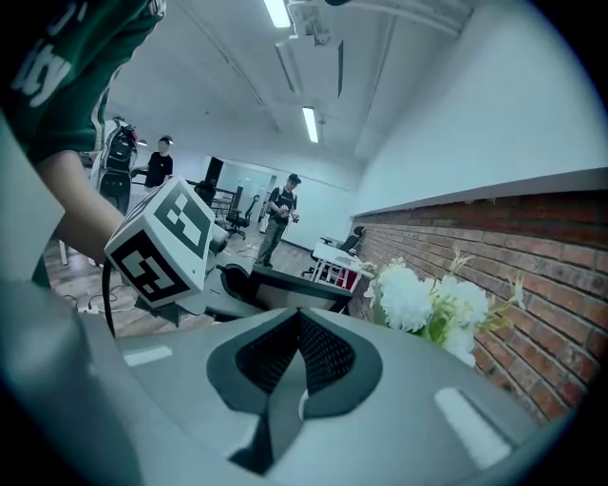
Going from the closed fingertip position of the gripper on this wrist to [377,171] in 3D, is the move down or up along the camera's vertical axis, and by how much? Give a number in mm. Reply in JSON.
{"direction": "up", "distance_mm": 1214}

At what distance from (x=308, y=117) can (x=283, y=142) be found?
1856 millimetres

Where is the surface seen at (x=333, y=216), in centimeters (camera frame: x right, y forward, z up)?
(84.5, 385.4, 61.2)

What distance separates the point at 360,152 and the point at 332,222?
200.6 centimetres

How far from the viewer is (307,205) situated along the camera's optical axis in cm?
394.5

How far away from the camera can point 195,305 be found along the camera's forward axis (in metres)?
0.099

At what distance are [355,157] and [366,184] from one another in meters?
1.347

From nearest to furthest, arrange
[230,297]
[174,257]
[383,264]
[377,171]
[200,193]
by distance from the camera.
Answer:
[174,257] < [230,297] < [383,264] < [377,171] < [200,193]

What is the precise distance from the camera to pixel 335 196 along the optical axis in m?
3.806

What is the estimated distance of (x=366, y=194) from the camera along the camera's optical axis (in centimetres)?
255.3

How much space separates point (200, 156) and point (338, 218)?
526.6 cm

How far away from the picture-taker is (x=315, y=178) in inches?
151.20

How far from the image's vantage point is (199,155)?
4.097m

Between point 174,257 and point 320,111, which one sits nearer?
point 174,257

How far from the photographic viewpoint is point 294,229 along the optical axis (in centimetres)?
405.1

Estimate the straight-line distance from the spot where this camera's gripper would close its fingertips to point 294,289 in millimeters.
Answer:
83

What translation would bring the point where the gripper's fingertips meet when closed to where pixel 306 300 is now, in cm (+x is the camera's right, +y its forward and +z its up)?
(1.2, 9.5, -3.7)

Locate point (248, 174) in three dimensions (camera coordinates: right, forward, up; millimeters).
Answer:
(-1835, 4434, 2193)

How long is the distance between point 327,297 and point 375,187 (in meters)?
2.330

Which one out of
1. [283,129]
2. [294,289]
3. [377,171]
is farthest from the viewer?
[283,129]

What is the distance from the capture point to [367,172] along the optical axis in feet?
10.031

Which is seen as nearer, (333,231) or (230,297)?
(230,297)

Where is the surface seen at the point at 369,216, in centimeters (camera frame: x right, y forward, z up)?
(116.6, 239.2, 39.5)

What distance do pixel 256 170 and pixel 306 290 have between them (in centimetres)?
504.1

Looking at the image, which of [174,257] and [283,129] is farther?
[283,129]

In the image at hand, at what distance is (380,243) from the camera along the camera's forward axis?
5.133 feet

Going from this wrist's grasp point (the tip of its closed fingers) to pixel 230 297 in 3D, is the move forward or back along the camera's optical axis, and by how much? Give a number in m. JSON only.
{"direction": "forward", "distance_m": 0.035}
